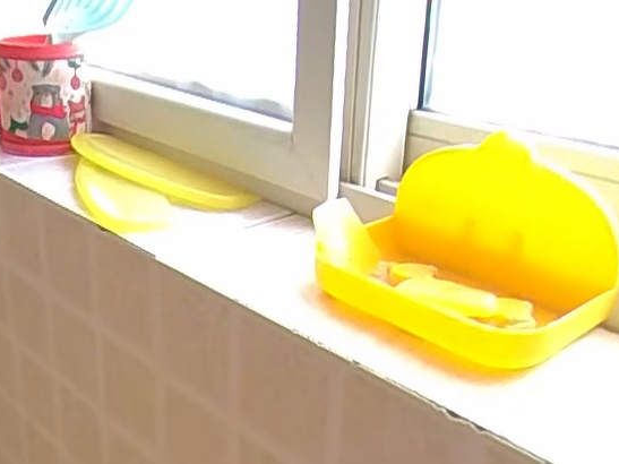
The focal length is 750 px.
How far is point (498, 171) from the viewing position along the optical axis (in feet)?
1.348

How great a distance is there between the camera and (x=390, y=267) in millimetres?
427

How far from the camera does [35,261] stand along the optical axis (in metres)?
0.588

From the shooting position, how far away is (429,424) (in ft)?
1.045

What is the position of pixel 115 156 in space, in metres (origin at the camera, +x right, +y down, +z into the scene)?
(-0.156, -0.061, 0.594)

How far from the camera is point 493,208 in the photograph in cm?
41.3

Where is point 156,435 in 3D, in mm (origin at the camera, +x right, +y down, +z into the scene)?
(-103, 138, 502)

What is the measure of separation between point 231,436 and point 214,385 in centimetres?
3.3

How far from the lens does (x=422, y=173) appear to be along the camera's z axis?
1.458 ft

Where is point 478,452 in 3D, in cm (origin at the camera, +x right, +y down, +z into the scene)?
(6.8, 8.9, 30.6)

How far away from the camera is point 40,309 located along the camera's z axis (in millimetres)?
599

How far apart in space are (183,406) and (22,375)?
25.3 centimetres

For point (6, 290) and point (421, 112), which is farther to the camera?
point (6, 290)

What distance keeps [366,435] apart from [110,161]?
0.344m

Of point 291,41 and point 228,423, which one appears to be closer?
point 228,423

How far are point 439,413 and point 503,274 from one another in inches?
4.71

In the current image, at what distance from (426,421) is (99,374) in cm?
30.1

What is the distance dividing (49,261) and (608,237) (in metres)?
0.400

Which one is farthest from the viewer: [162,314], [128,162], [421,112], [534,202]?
[128,162]

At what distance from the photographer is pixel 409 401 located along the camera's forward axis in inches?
12.69

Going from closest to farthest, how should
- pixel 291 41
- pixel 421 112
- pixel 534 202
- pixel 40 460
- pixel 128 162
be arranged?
pixel 534 202 → pixel 421 112 → pixel 128 162 → pixel 40 460 → pixel 291 41

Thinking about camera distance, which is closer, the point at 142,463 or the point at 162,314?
the point at 162,314

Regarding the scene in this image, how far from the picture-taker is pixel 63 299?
0.566m
